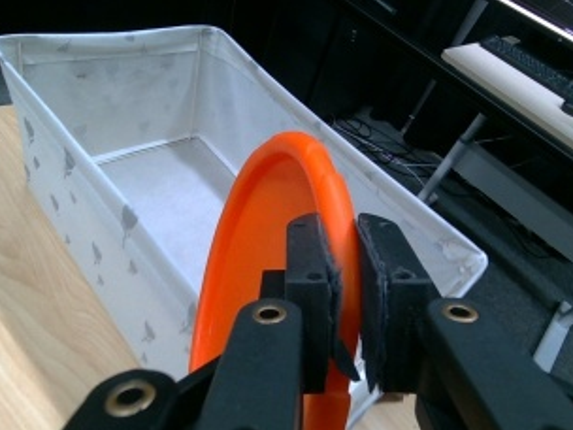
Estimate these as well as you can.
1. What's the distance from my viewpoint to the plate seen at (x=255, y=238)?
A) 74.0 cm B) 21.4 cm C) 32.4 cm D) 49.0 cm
B)
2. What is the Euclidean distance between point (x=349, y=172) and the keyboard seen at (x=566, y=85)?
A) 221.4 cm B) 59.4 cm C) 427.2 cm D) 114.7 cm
D)
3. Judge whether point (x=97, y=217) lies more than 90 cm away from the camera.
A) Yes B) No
B)
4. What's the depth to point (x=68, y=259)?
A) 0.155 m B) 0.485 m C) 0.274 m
B)
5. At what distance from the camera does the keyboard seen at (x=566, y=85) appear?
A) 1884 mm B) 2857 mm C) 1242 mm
C)
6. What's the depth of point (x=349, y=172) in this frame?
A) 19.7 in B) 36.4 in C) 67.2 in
A)
